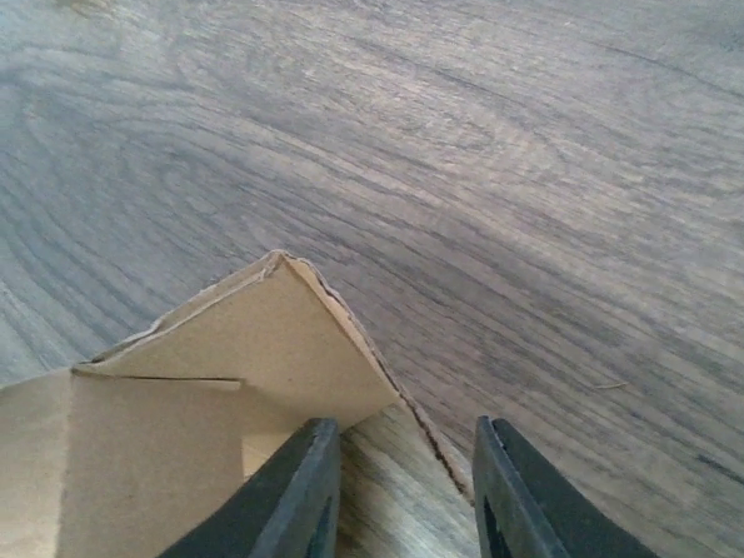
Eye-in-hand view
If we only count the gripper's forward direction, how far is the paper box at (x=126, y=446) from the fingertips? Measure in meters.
0.010 meters
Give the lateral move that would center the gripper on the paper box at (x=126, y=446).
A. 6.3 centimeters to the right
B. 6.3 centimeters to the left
B
